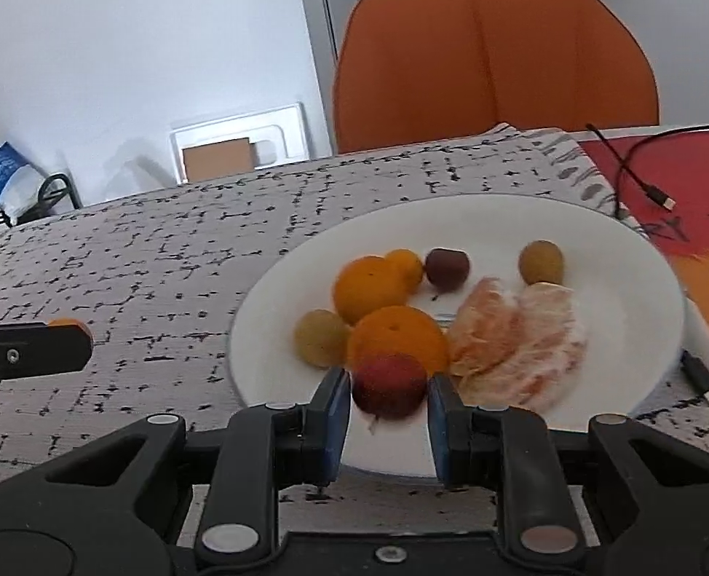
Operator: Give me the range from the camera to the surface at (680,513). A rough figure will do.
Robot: 6 cm
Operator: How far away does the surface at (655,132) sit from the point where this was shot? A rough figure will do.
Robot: 48 cm
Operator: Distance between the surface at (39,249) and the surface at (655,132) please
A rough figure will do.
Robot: 66 cm
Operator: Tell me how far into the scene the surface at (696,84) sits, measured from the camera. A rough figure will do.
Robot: 97 cm
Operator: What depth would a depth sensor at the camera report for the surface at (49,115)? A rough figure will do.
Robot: 175 cm
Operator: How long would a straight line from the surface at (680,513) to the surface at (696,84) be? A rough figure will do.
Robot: 126 cm
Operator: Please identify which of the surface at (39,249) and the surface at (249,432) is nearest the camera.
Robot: The surface at (249,432)
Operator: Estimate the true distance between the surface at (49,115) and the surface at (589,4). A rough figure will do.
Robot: 186 cm
